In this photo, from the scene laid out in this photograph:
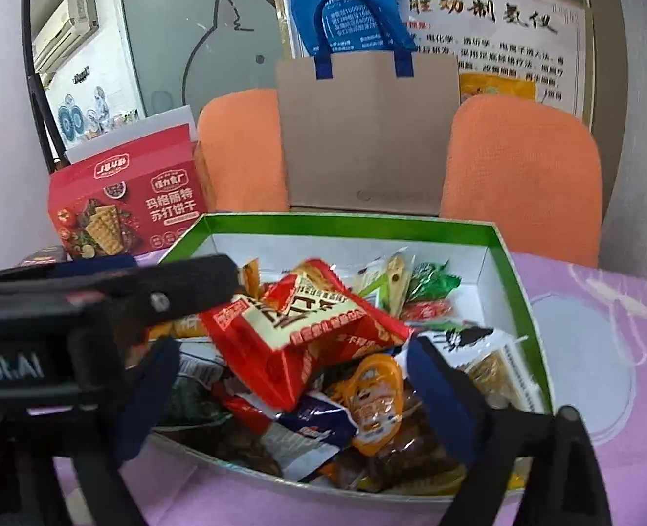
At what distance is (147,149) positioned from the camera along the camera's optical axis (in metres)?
0.311

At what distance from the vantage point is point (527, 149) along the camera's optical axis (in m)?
0.435

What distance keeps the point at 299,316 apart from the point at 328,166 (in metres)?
0.614

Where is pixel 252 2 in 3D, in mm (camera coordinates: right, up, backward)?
(-212, 883, -712)

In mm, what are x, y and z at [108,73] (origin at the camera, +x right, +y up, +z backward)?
(-1131, 1035, -1067)

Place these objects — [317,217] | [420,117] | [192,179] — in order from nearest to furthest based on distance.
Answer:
[317,217]
[192,179]
[420,117]

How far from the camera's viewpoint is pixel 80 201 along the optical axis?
287 millimetres

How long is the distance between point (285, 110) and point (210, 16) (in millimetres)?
649

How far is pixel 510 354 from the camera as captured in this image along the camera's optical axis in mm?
116

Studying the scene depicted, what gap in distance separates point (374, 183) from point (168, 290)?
664 mm

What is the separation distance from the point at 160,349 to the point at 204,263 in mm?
35

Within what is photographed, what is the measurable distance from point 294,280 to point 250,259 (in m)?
0.150

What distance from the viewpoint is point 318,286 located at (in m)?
0.164

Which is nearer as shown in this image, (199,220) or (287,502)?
(287,502)

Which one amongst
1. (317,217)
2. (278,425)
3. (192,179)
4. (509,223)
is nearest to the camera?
(278,425)

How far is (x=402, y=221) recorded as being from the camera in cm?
24.6

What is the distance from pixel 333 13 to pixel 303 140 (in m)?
0.355

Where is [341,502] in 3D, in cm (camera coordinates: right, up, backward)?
(1.3, -12.0, -11.6)

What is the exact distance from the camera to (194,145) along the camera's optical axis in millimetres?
363

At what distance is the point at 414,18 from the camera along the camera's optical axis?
0.596 metres

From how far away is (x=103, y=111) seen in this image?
1.250 metres

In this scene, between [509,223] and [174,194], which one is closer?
[174,194]
